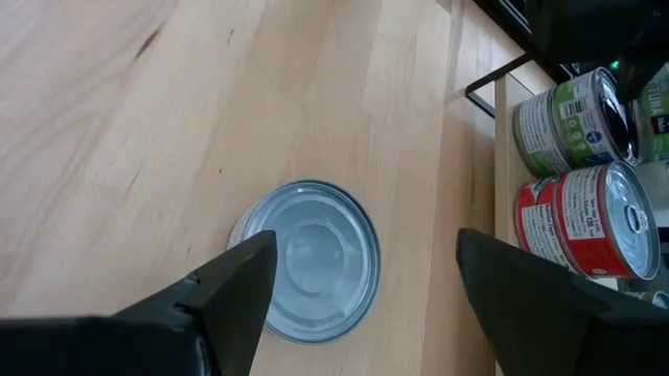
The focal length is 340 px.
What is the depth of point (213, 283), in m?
0.069
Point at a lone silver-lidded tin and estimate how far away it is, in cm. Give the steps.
Pixel: (308, 261)
Endpoints: (277, 189), (347, 333)
Apparent size = √((347 - 277)² + (333 - 189)²) = 160 px
Physical size ≈ 8.5 cm
Distance from the camera = focal length · physical size / apparent size = 340 · 8.5 / 160 = 18.1 cm
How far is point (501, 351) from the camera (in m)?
0.083
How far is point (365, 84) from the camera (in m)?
0.280
